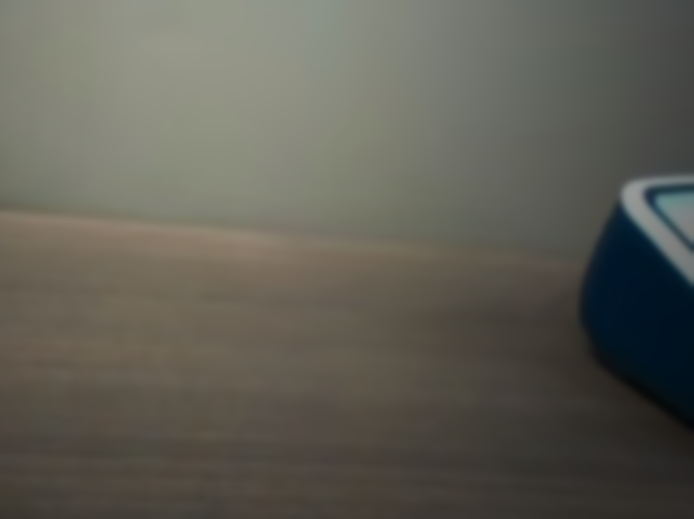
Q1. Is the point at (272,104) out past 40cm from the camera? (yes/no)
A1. yes

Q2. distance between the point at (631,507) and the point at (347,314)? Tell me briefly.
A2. Roughly 17.1cm in a straight line.

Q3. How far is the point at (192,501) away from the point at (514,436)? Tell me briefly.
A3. They're about 16.1cm apart.

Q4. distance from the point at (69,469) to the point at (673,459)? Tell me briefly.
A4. Around 26.9cm, point to point.

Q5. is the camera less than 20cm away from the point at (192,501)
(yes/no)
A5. no

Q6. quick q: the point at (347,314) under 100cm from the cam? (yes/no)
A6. yes

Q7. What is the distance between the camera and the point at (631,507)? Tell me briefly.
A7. It's 45.6cm away.

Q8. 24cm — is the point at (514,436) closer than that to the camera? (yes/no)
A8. no

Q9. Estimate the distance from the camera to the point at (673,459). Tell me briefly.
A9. Estimated at 49.9cm.

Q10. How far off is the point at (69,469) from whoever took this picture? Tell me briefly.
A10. 39.0cm, roughly.

